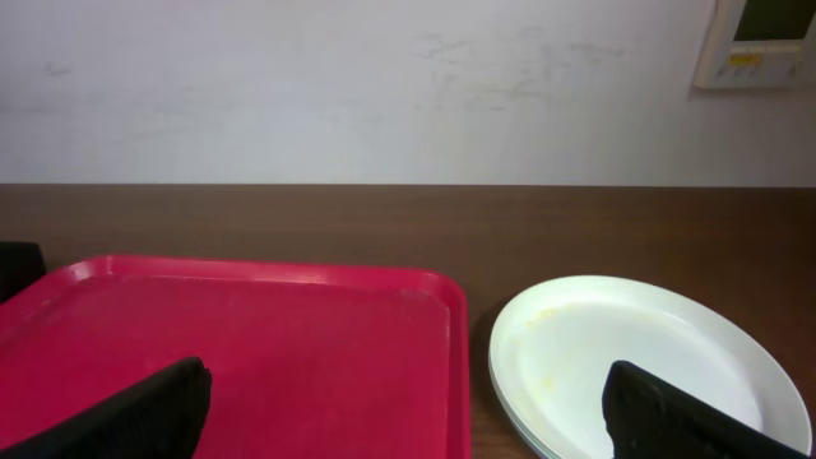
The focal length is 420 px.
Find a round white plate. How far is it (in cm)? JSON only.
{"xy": [582, 323], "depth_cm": 33.8}
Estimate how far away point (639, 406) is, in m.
0.081
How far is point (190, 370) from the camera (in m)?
0.088
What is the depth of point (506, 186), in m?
0.614
